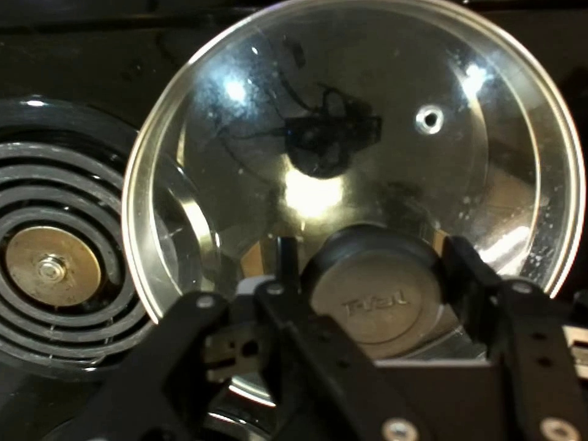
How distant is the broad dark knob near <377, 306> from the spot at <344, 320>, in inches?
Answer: 0.5 inches
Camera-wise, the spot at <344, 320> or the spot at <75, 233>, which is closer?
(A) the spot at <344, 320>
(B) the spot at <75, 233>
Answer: (A)
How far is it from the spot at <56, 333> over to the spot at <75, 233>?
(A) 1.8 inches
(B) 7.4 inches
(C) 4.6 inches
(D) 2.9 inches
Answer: (D)
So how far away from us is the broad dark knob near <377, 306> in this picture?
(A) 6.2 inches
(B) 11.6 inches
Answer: (A)
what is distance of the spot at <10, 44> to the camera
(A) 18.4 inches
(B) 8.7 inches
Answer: (B)
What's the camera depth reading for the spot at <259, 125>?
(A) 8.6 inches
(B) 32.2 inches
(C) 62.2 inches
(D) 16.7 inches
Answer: (A)
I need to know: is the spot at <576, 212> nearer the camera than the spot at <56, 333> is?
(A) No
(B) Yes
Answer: (B)
